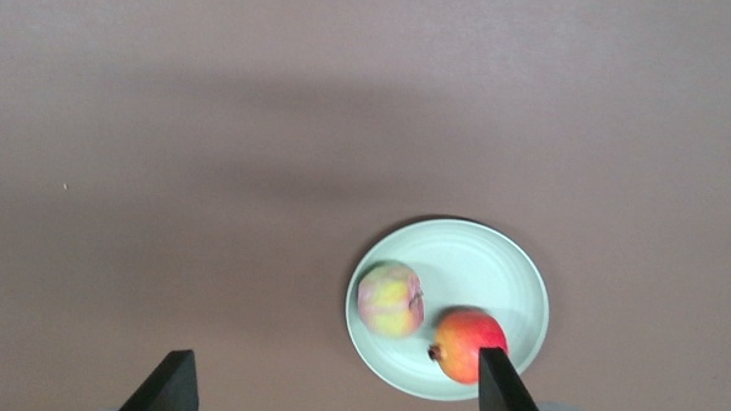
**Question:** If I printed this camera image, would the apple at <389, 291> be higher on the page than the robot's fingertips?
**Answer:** Yes.

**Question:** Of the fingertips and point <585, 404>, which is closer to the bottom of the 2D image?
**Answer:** Point <585, 404> is closer to the bottom edge than the fingertips.

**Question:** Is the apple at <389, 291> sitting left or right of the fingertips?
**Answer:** I'm going with right.

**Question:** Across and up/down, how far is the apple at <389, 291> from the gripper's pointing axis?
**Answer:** Move the gripper 34mm right and 90mm down.

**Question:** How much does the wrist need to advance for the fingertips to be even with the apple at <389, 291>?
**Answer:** I'd say 321mm.

